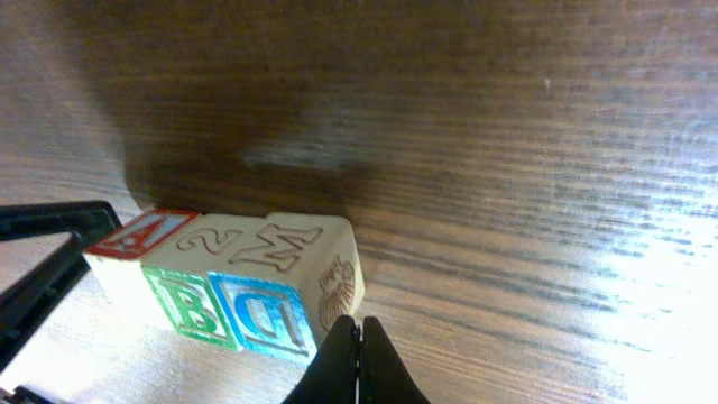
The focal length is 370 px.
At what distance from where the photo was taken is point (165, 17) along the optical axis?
0.100 meters

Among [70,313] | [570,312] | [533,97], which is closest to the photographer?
[533,97]

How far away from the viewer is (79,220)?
133mm

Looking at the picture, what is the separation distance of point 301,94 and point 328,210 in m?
0.035

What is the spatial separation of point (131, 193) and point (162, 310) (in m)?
0.059

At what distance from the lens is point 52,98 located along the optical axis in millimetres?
139

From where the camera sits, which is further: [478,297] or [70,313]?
[70,313]

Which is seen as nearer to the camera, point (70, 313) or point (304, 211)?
point (304, 211)

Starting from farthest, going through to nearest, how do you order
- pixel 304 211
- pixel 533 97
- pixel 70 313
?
pixel 70 313, pixel 304 211, pixel 533 97

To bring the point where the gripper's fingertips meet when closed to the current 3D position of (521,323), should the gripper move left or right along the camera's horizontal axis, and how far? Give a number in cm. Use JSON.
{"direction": "right", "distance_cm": 4.7}

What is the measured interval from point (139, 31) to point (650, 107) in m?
0.128

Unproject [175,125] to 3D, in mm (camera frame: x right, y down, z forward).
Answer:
(-59, -25, 118)

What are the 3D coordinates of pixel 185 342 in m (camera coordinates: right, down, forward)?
(-0.093, 0.078, 0.197)

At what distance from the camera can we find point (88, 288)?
0.217 meters

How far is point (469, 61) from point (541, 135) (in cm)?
2.2

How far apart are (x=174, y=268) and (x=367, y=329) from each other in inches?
2.31

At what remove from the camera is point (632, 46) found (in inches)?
2.50

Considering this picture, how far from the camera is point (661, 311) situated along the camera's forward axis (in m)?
0.084

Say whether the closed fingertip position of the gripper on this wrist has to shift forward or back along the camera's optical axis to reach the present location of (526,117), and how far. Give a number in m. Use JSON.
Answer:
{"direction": "back", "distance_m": 0.019}

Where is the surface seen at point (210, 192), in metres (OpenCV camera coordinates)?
(-0.051, -0.003, 0.127)

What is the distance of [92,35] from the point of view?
0.374ft

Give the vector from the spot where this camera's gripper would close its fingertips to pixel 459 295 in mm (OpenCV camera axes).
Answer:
(30, -7, 11)

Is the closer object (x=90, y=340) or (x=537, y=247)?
(x=537, y=247)

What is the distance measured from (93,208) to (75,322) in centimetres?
17.7

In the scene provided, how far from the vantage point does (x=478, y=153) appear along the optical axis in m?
0.083

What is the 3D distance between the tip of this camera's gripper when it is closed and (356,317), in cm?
3.4

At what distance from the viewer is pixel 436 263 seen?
0.338 ft
